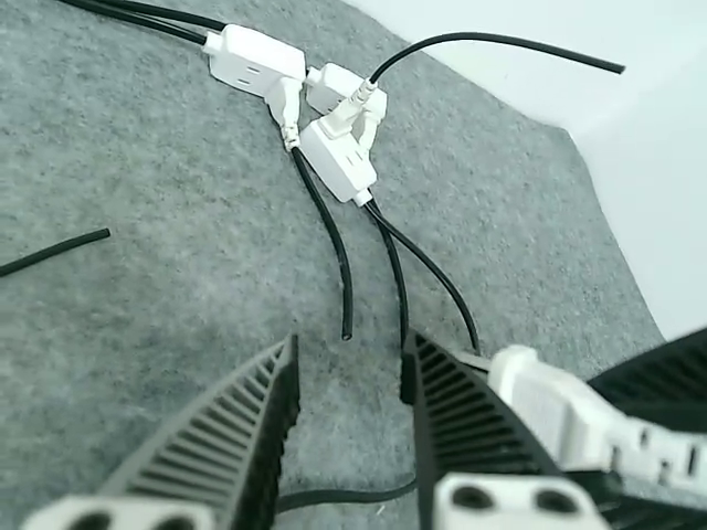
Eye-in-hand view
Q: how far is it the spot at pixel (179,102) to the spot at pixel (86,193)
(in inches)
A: approx. 2.2 inches
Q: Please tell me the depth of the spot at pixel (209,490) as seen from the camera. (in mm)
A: approx. 78 millimeters
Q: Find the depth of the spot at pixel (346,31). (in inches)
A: approx. 11.1 inches
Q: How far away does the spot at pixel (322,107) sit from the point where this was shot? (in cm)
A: approx. 24.7 centimeters
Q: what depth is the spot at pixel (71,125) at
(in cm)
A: approx. 16.8 centimeters
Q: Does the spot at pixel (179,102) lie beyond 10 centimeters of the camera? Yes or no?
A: yes
